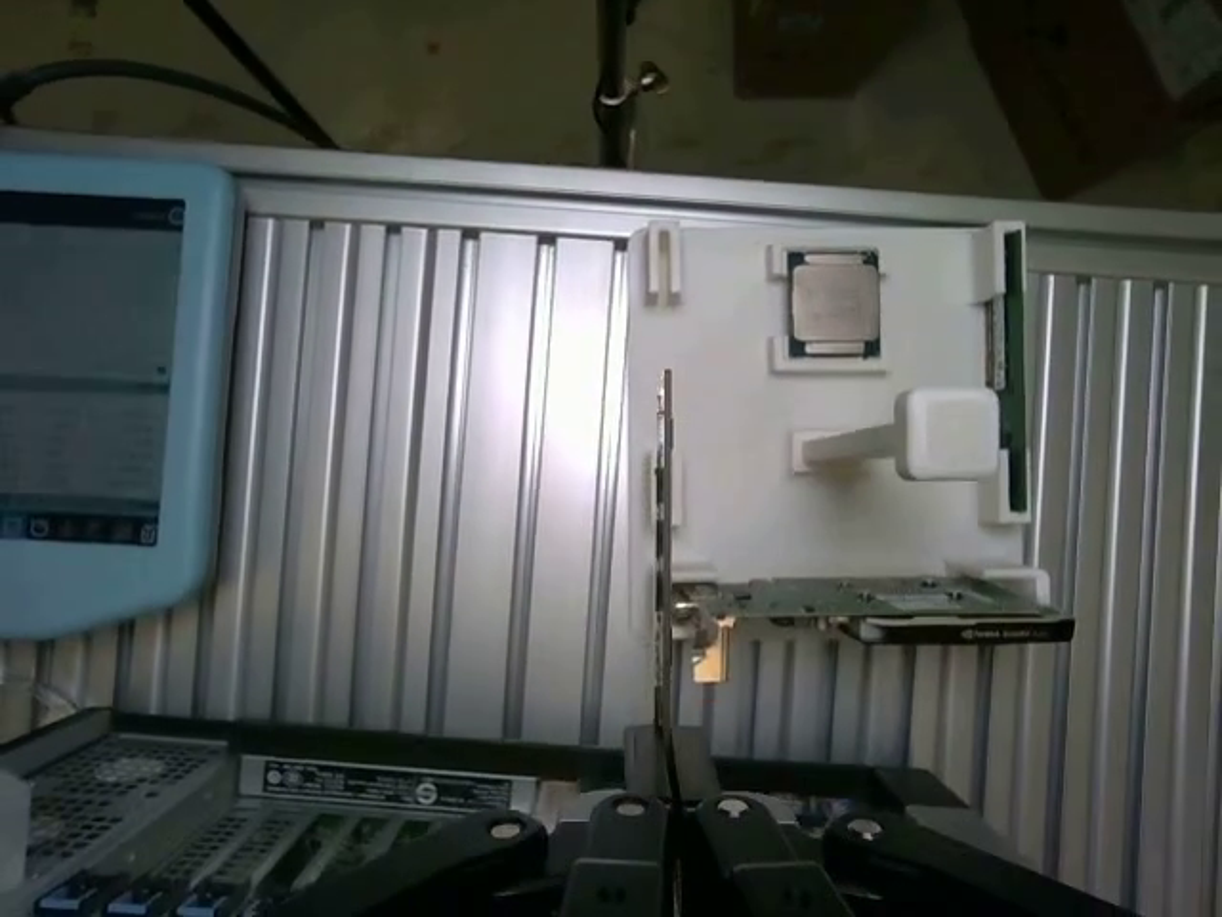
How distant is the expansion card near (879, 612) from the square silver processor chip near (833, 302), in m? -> 0.152 meters
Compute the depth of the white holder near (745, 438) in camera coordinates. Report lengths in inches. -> 14.8 inches
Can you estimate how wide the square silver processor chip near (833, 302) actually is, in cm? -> 4.5 centimeters
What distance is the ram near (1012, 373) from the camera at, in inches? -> 14.0 inches
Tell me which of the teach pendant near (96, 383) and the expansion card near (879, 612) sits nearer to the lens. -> The expansion card
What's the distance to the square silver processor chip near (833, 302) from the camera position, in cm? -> 36.5 centimeters
